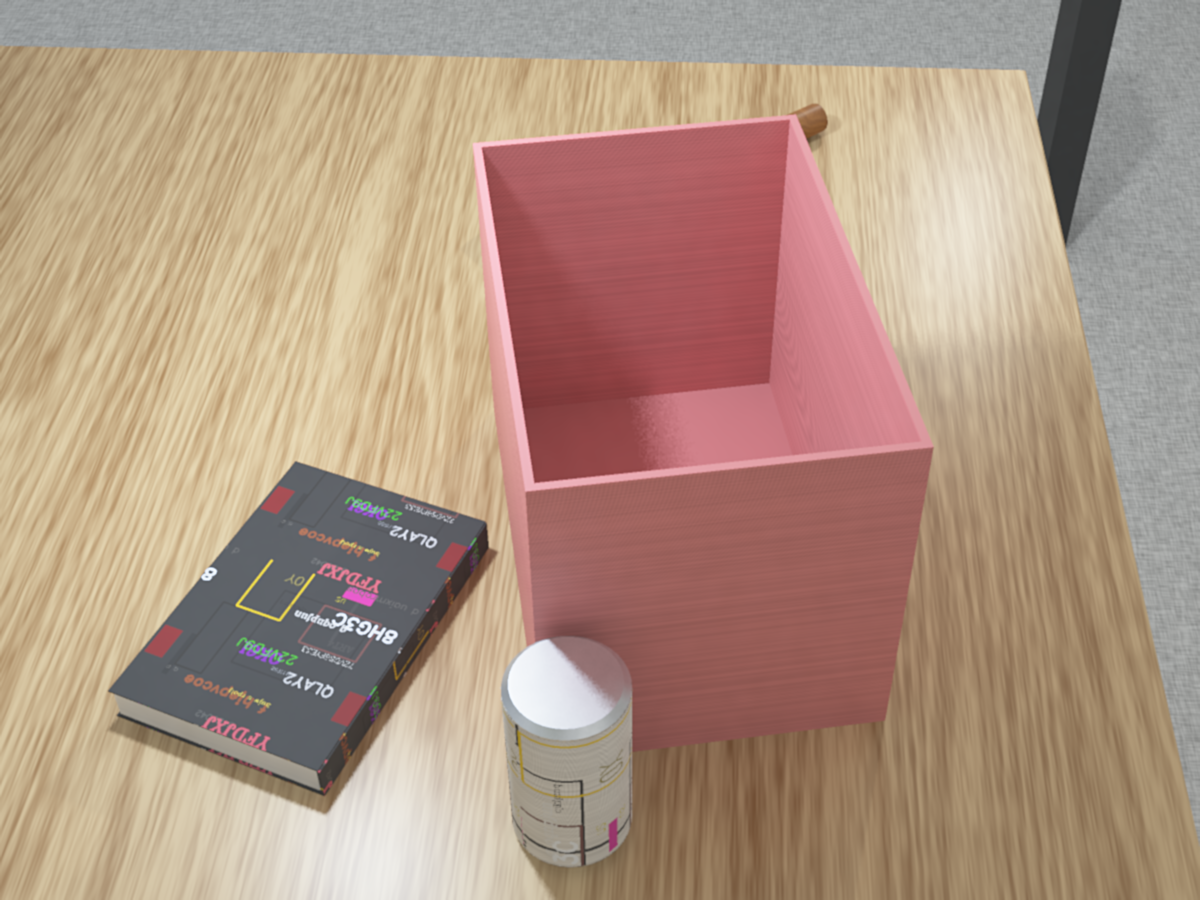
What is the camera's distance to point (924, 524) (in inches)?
41.79

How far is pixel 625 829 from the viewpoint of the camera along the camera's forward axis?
0.884 metres

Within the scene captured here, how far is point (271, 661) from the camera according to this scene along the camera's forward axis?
95.6cm

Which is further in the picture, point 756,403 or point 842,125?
point 842,125

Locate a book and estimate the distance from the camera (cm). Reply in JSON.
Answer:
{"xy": [303, 626], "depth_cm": 97.5}

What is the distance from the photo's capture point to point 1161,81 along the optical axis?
3.089m

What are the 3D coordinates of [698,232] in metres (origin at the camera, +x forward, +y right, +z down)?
(1.058, 0.064, -0.140)

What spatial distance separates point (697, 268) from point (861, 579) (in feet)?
0.976

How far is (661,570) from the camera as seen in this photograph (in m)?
0.832

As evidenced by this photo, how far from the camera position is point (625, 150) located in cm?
100.6

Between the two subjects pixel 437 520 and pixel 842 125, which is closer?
pixel 437 520

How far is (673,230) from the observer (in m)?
1.054

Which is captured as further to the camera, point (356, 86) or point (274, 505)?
point (356, 86)

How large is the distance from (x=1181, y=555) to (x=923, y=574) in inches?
52.41

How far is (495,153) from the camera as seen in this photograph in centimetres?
99.5

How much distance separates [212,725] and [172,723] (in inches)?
1.24

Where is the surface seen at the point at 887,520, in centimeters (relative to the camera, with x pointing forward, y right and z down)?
(82.9, 14.6, 3.6)

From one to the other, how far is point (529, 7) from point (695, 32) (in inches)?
13.74
